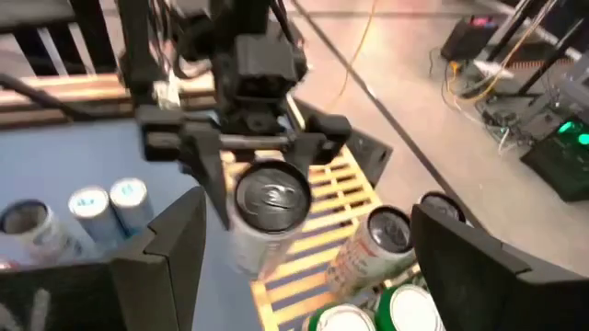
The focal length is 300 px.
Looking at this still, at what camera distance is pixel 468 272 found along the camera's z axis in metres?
0.078

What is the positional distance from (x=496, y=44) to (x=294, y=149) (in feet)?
12.738

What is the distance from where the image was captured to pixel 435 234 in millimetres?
93

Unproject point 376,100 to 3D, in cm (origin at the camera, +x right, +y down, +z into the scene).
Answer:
(64.8, -55.0, 246.7)

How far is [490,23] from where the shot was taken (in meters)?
2.957

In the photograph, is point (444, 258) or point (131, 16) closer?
point (444, 258)

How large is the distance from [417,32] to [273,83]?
3883 millimetres

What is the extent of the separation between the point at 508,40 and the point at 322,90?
2.045m

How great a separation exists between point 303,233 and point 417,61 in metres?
3.083

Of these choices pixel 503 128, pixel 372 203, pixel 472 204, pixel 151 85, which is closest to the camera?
pixel 372 203

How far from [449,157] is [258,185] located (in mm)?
2269

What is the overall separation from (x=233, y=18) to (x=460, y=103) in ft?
9.527

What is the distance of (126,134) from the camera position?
70.9 cm

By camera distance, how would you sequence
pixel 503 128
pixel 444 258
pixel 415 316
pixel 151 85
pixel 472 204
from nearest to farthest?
1. pixel 444 258
2. pixel 415 316
3. pixel 151 85
4. pixel 472 204
5. pixel 503 128

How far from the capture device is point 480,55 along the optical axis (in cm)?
322.1

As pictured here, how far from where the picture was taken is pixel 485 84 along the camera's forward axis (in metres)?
2.811

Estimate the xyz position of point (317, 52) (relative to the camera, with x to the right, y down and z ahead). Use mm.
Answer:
(180, -1070, 2783)

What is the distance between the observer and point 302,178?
23.1 centimetres

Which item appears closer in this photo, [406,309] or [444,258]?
[444,258]

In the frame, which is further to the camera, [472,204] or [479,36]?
[479,36]

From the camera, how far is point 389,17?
363.1cm

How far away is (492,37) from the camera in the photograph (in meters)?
3.266

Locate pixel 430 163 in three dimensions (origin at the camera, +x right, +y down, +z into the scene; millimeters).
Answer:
(932, -26, 2105)
